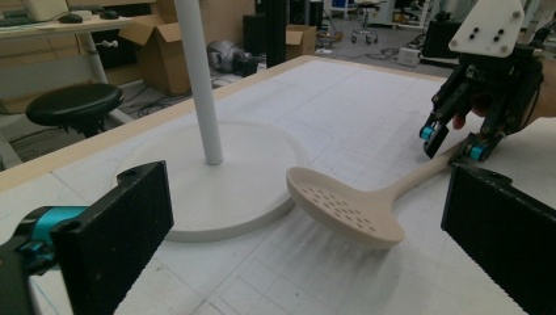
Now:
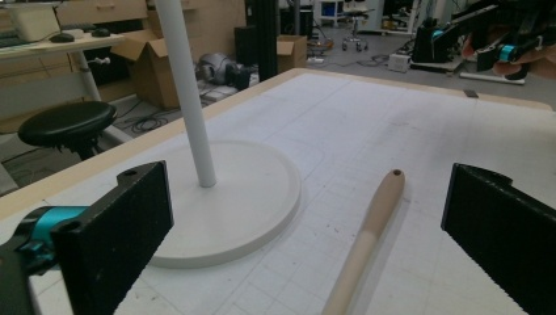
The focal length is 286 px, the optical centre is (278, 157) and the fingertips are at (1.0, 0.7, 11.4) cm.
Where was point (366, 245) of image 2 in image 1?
[372, 228]
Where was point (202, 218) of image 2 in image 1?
[208, 194]
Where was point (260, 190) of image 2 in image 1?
[267, 170]
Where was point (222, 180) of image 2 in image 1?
[229, 159]
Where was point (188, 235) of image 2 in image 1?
[193, 210]
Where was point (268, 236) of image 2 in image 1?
[274, 214]
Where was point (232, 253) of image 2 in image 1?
[238, 229]
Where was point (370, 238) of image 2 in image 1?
[377, 220]
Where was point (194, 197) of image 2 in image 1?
[200, 174]
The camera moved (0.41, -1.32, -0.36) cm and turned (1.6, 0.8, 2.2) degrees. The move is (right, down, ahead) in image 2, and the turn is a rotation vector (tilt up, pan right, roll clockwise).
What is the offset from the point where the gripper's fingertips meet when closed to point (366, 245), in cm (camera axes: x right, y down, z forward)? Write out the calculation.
In image 1: (372, 228)
Lens distortion: small, but the shift is too small to rely on once the turn is undone
Depth ≈ 24.6 cm
Right of the camera = (x − centre x) × depth / focal length = (366 − 278) × 24.6 / 286 = 7.6 cm
Down from the camera = (y − centre y) × depth / focal length = (245 − 157) × 24.6 / 286 = 7.6 cm
Offset = (right, down, depth) − fingertips = (7.6, 7.6, 24.6) − (1.0, 0.7, 11.4) = (6.6, 6.9, 13.2) cm
Would the fingertips close on that exact spot? no
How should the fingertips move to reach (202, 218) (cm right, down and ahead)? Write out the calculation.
In image 1: (208, 194)
Lens distortion: small
Without the rotation = (208, 194) rotated by (-1.6, -0.8, -2.2) degrees = (205, 205)
Shift in y = 205 − 218 = -13 px
Pixels from centre = 205 − 157 = 48 px
Depth = (focal length × move down − pixels from centre × move ahead) / shift = (286 × (-1.32) − 48 × (-0.36)) / (-13) = (-377.52 − (-17.28)) / (-13) = -360.24 / (-13) = 27.7 cm
Right of the camera = (x − centre x) × depth / focal length = (202 − 278) × 27.7 / 286 = -7.4 cm
Down from the camera = (y − centre y) × depth / focal length = (218 − 157) × 27.7 / 286 = 5.9 cm
Offset = (right, down, depth) − fingertips = (-7.4, 5.9, 27.7) − (1.0, 0.7, 11.4) = (-8.4, 5.2, 16.3) cm
Would the fingertips close on that exact spot? no
